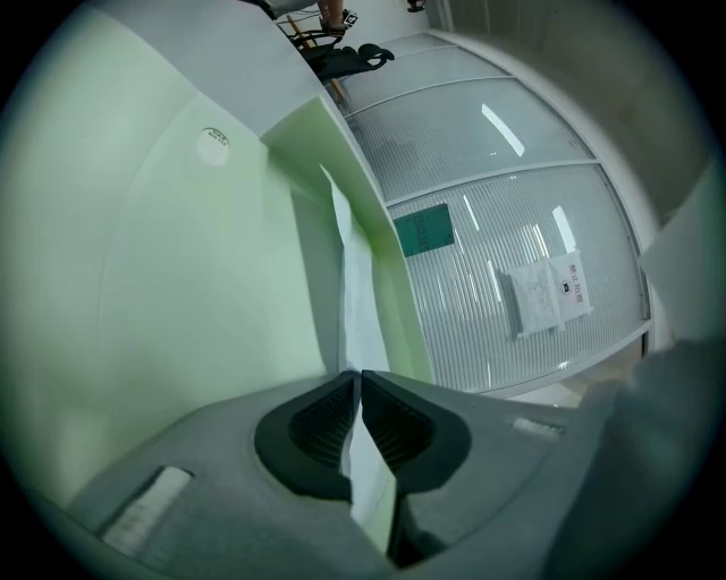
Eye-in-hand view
From this vantage point, how far off is the spot at (x=365, y=213)?
18.0cm
what depth is the spot at (x=258, y=325) at
7.9cm
Say the depth of the spot at (x=229, y=314).
6.7cm
Which is farther away in this picture, the spot at (x=306, y=169) or the spot at (x=390, y=343)?
the spot at (x=390, y=343)
Camera-to-spot at (x=442, y=145) range?
85.7cm
Let me know the depth of the spot at (x=376, y=169).
103.2cm
